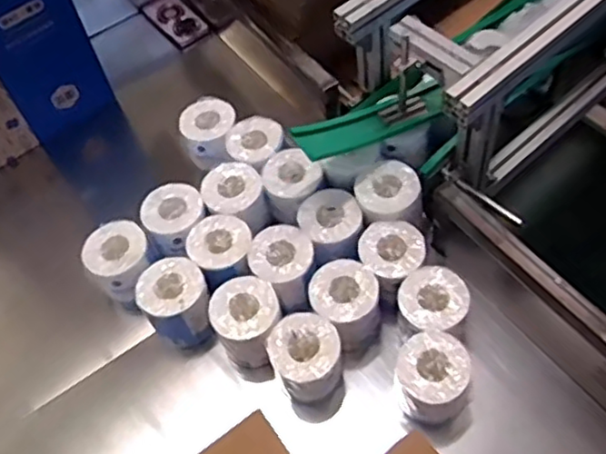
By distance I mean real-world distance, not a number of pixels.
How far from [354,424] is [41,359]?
530mm

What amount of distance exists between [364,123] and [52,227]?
29.78 inches

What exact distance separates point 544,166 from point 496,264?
1343 mm

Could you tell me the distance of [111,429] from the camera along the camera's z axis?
100.6 cm

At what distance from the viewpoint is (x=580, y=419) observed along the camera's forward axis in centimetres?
92.1

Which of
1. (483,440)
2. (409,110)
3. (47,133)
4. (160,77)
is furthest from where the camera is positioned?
(160,77)

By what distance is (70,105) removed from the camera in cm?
128.8

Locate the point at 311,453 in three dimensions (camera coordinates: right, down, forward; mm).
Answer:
(13, 347, 1003)

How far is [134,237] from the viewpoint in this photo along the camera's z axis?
3.362 ft

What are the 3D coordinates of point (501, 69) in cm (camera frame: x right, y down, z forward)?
(27.3, -21.6, 88.9)

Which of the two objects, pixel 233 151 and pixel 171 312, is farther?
pixel 233 151

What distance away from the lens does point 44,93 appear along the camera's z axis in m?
1.241

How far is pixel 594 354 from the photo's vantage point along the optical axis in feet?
2.801

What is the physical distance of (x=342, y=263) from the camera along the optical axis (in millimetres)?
946

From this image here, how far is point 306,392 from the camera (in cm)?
92.5

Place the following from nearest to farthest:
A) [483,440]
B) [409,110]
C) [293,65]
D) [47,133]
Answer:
[483,440]
[409,110]
[293,65]
[47,133]

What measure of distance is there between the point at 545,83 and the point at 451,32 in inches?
28.18

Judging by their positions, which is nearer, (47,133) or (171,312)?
(171,312)

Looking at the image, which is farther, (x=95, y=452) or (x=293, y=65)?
(x=293, y=65)

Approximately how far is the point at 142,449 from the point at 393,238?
1.602ft

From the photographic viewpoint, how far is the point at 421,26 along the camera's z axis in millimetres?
946

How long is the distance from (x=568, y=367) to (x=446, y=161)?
0.361 metres

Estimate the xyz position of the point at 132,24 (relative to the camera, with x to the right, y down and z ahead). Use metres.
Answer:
(-0.424, -0.505, 1.647)
